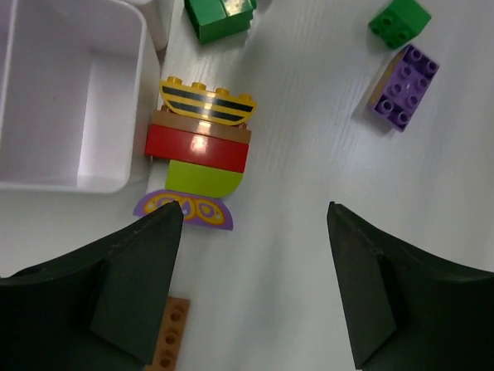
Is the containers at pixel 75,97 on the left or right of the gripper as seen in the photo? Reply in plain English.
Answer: For the containers at pixel 75,97, it's left.
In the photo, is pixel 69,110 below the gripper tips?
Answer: No.
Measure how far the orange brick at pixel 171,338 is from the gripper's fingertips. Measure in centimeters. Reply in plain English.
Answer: About 13.9 centimeters.
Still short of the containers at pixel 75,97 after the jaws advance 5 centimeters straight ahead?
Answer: yes
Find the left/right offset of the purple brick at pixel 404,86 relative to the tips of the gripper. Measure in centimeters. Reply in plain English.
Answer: 11.2 centimeters to the right, roughly.
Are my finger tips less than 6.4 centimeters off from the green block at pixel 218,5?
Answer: no
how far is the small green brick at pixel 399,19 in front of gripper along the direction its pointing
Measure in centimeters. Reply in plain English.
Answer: Around 15.5 centimeters to go.
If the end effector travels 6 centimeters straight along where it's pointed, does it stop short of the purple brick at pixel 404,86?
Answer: yes
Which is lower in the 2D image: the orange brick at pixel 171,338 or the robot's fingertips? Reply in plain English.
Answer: In the 2D image, the orange brick at pixel 171,338 appears lower than the robot's fingertips.
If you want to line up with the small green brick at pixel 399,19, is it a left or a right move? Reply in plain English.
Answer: Right, no doubt.
